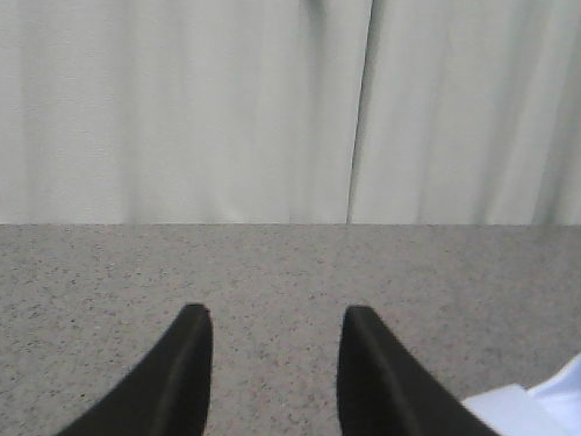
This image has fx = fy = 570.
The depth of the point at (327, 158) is 660 mm.
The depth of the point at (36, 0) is 504 mm.
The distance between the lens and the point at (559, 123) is 723 mm.
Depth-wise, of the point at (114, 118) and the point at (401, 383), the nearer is the point at (401, 383).
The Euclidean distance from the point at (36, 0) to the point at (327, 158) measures 337 mm.
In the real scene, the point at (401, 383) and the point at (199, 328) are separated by 35 mm, point to point.
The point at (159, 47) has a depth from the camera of 583 mm.
